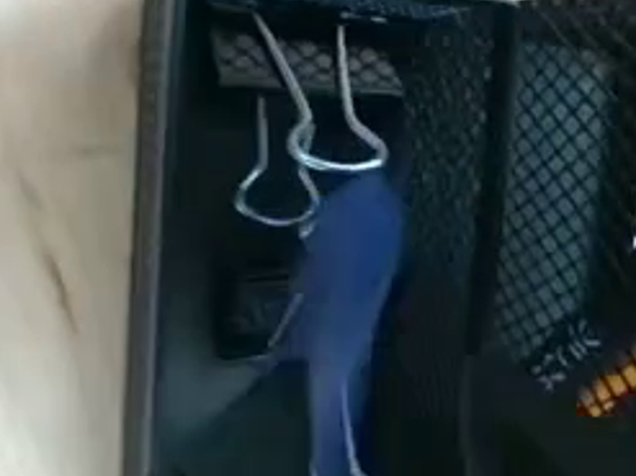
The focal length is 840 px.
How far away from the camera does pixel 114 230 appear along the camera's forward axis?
0.152 m

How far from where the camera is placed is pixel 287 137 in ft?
0.492

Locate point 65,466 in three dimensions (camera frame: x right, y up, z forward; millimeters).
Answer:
(-47, -43, 156)

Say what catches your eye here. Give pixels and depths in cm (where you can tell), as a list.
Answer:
- blue pencil (351, 302): 15.2 cm
- black mesh organizer (485, 57)

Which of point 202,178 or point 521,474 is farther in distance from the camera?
point 202,178

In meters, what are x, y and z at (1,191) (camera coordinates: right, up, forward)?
(-0.055, 0.008, 0.145)

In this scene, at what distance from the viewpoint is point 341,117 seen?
15.1 cm

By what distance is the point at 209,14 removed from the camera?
0.457 ft

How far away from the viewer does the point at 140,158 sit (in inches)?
5.86

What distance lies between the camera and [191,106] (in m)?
0.146

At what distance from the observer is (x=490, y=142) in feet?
0.464

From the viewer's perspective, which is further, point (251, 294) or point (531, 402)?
point (251, 294)

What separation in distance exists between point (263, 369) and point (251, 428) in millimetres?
75

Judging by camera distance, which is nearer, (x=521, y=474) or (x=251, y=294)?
(x=521, y=474)

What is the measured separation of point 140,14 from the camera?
0.486ft

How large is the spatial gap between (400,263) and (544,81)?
41 millimetres

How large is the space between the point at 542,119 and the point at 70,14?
8.1 cm

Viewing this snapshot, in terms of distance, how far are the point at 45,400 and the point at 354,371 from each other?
5.7 centimetres
